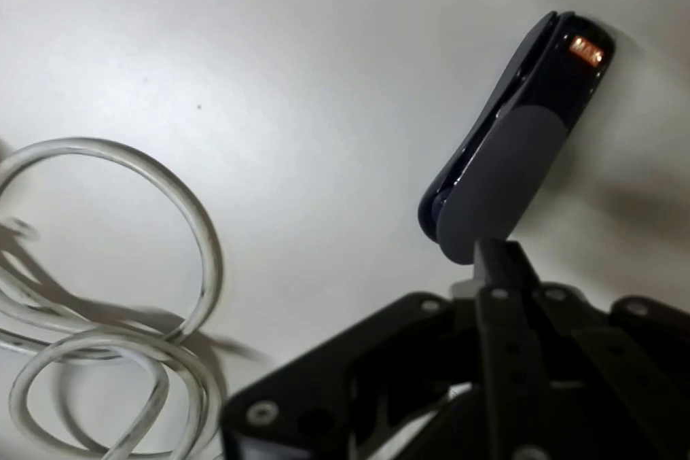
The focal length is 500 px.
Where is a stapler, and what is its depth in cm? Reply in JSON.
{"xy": [565, 73], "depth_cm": 22.1}
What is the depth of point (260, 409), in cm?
8.6
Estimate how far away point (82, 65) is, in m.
0.265
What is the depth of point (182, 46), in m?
0.262
